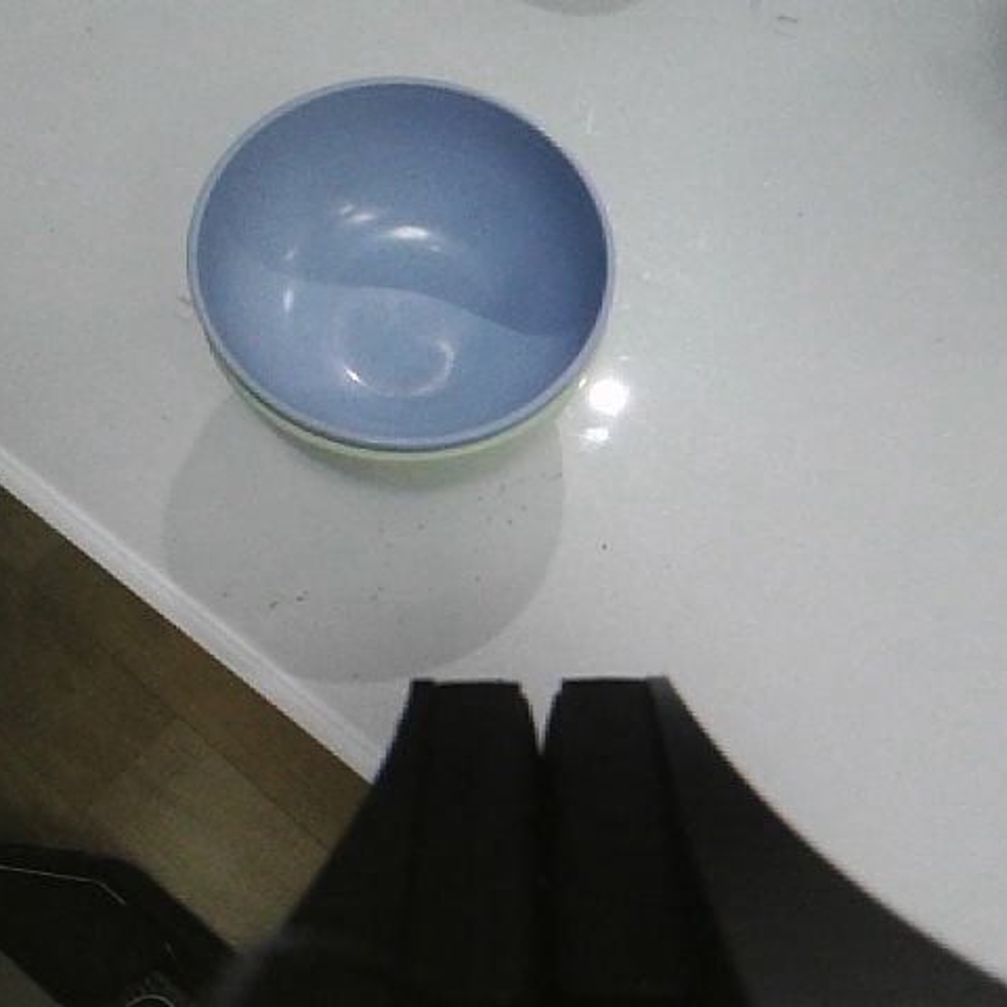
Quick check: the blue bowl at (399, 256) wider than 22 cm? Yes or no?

No.

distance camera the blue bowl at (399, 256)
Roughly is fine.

Approximately 39 cm.

